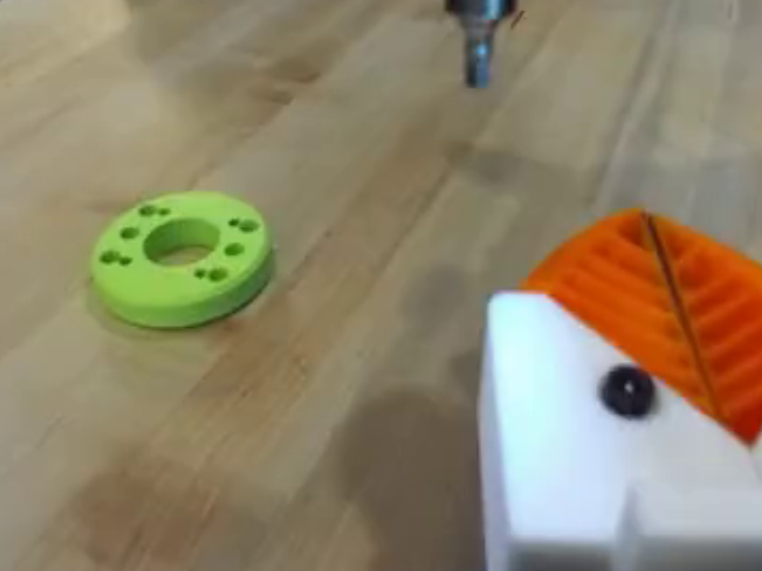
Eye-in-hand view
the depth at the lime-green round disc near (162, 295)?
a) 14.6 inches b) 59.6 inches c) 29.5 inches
a
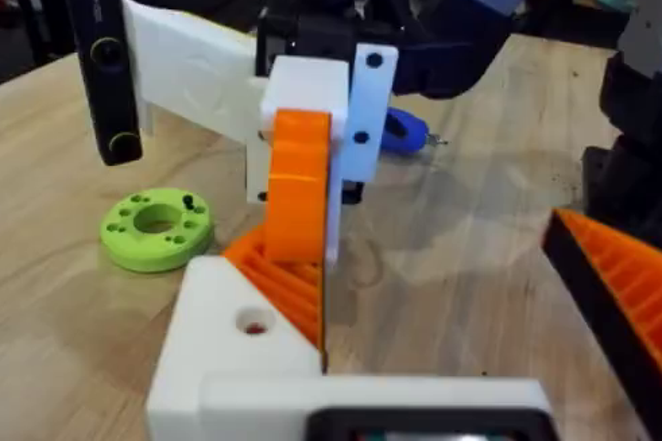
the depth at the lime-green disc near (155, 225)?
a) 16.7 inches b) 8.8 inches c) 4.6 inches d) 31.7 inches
a
